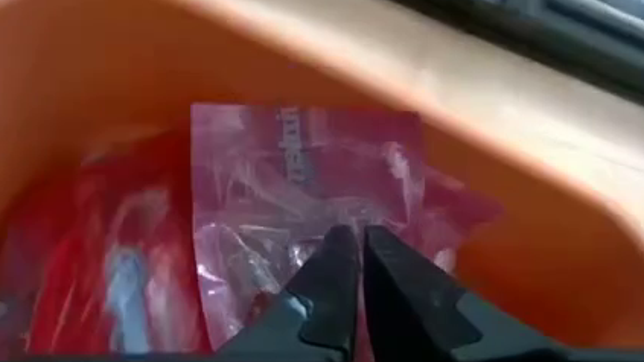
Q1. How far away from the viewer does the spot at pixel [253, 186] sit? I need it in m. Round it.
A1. It's 0.11 metres away.

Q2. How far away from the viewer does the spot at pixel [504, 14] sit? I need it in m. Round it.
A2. It's 0.17 metres away.

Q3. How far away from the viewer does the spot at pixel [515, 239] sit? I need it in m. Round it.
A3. It's 0.13 metres away.

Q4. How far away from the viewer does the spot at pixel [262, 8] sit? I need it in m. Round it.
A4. It's 0.17 metres away.

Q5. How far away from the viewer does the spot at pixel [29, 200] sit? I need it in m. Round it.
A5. It's 0.12 metres away.

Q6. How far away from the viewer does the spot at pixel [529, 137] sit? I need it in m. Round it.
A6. It's 0.18 metres away.

